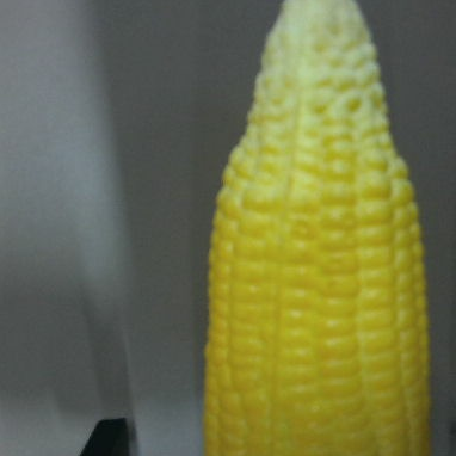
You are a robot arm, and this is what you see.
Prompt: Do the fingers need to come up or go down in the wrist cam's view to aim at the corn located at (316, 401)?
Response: up

